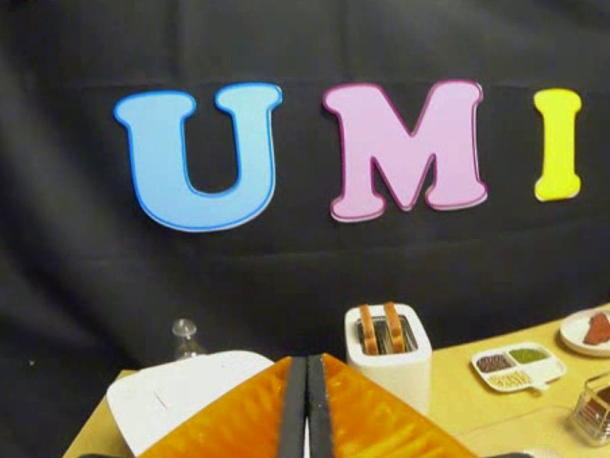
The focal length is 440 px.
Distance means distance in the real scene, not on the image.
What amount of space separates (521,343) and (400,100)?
0.643 m

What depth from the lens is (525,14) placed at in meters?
0.841

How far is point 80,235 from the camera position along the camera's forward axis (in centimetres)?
80.4

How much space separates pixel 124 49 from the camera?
2.440ft

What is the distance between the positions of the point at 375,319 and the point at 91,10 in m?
0.874

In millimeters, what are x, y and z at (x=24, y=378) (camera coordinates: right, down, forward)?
(-660, 444, 830)

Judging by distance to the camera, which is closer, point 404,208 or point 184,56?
point 184,56

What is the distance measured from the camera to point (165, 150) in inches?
31.51

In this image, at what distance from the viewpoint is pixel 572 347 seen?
73.6 cm

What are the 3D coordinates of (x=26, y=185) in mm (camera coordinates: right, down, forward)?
(-580, -79, 762)

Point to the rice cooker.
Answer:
(181, 397)

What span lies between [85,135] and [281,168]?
40.8cm

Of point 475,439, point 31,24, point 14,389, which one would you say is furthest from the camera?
point 14,389

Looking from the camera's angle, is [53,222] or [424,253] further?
[424,253]

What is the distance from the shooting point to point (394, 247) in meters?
0.913

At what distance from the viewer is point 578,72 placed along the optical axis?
89.4 centimetres

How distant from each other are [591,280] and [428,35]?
889mm

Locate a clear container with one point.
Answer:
(520, 450)

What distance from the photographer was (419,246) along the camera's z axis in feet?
3.021
